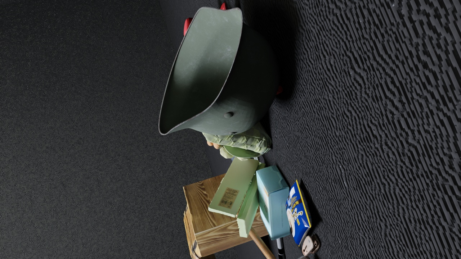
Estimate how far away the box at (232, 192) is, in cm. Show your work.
Opposite edges: (264, 164), (238, 229)
Physical size ≈ 16.8 cm
Size in the image = √((264 - 238)² + (229 - 164)²) = 70 px
Focal length ≈ 330 px
Depth = focal length × physical size / size in the image = 330 × 16.8 / 70 = 79.2 cm
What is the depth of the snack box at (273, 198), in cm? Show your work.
Opposite edges: (271, 165), (278, 238)
Physical size ≈ 16.8 cm
Size in the image = √((278 - 271)² + (238 - 165)²) = 73 px
Depth = focal length × physical size / size in the image = 330 × 16.8 / 73 = 75.9 cm
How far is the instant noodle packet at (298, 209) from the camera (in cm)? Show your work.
Opposite edges: (296, 180), (299, 245)
Physical size ≈ 12.5 cm
Size in the image = √((299 - 296)² + (245 - 180)²) = 65 px
Depth = focal length × physical size / size in the image = 330 × 12.5 / 65 = 63.5 cm
